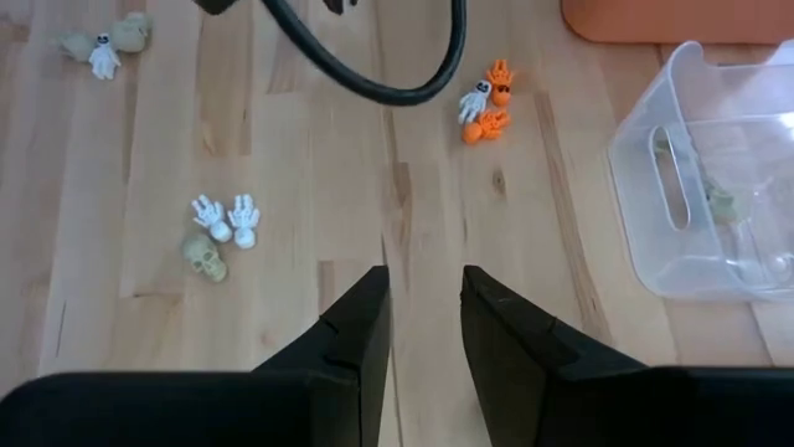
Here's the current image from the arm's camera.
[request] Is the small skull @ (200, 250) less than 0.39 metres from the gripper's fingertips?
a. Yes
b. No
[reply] a. Yes
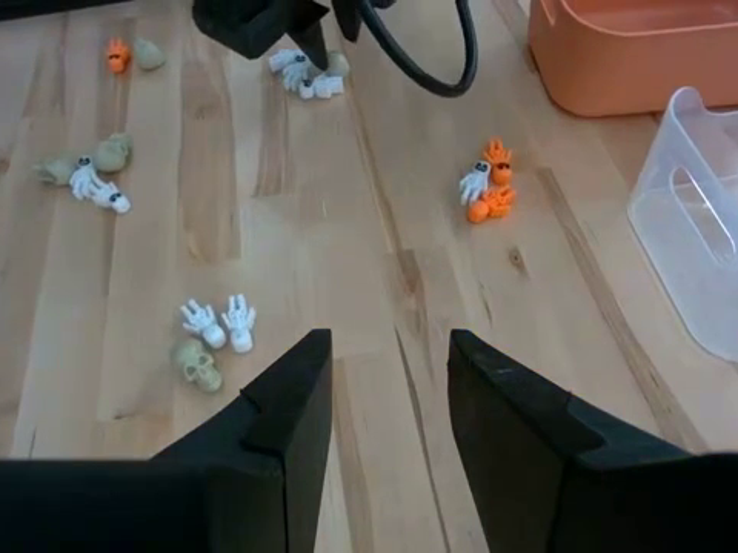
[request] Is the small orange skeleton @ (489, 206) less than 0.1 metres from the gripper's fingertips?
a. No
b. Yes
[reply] a. No
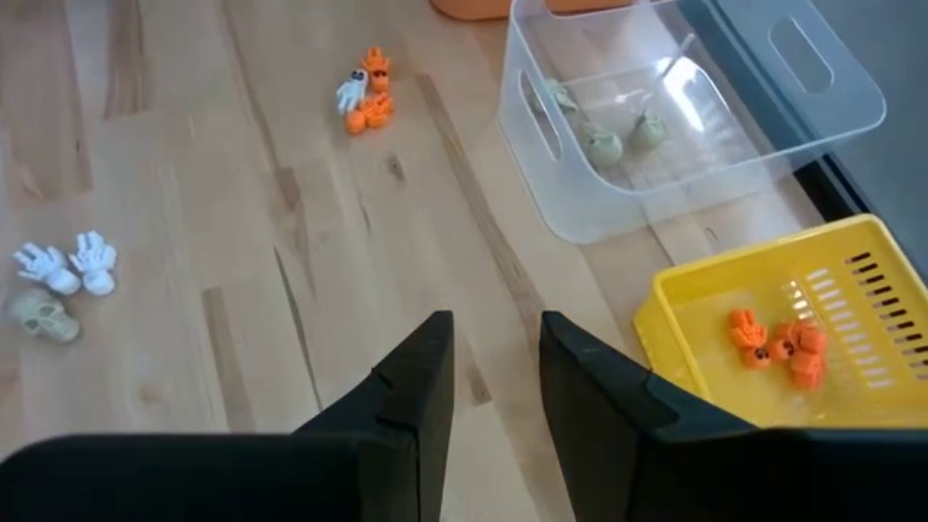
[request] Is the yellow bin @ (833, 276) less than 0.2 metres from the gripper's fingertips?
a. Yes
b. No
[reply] b. No
